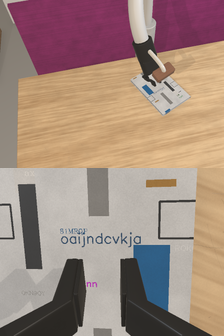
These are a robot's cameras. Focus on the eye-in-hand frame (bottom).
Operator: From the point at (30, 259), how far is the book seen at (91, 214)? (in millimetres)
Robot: 50
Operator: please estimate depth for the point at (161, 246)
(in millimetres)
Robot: 146
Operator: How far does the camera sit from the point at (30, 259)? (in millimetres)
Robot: 157
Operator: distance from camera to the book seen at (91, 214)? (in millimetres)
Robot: 146
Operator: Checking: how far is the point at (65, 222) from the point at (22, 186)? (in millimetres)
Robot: 34
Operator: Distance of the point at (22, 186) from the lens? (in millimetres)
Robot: 146
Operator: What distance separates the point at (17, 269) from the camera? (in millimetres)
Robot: 160
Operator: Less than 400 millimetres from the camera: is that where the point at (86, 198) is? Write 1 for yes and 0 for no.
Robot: 1
